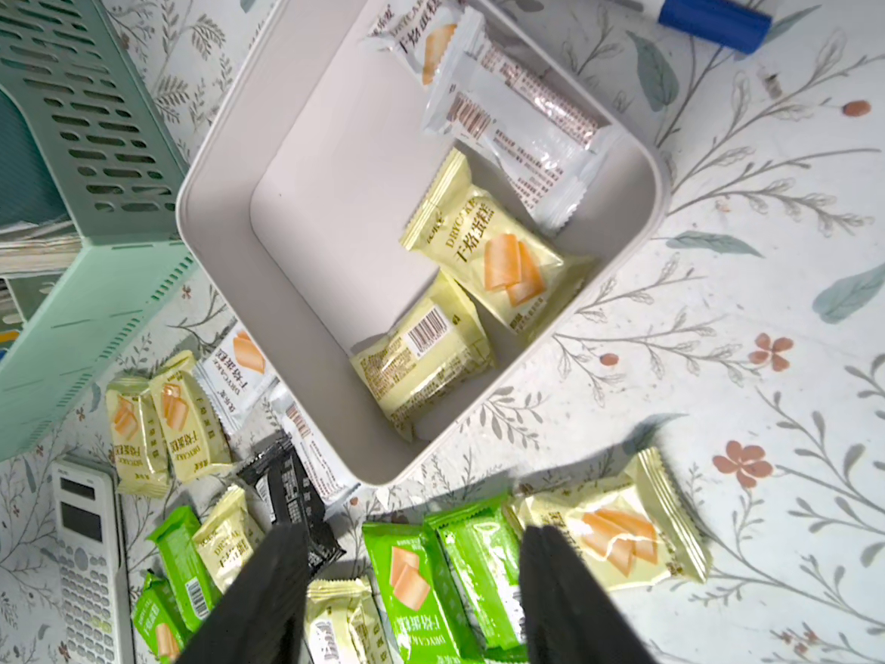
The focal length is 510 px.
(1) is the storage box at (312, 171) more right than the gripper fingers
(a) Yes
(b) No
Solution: (b) No
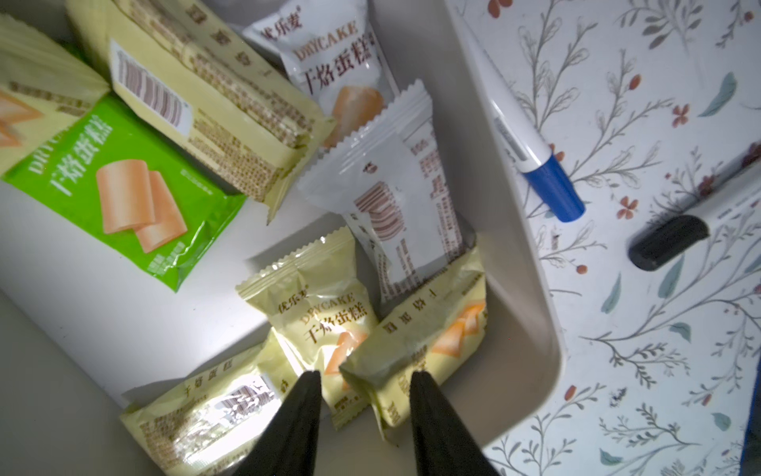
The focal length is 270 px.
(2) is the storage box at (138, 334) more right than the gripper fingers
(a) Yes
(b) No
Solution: (b) No
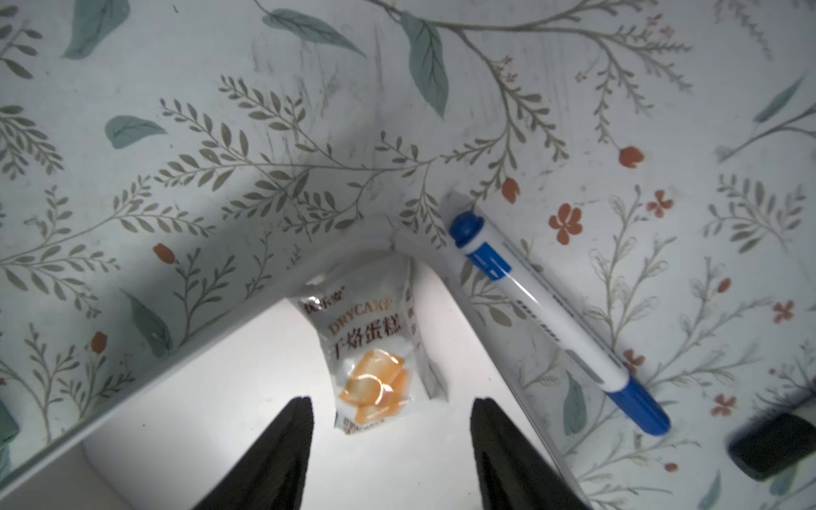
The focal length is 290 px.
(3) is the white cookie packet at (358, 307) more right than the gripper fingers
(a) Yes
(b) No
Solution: (b) No
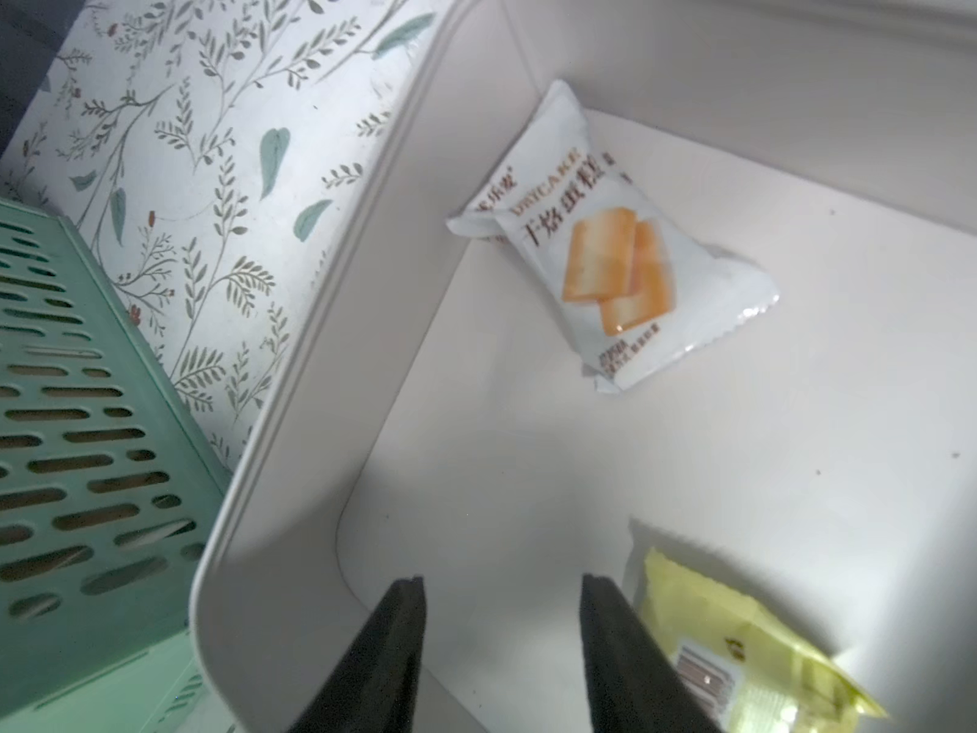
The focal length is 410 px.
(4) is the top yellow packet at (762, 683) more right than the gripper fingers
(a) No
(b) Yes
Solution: (b) Yes
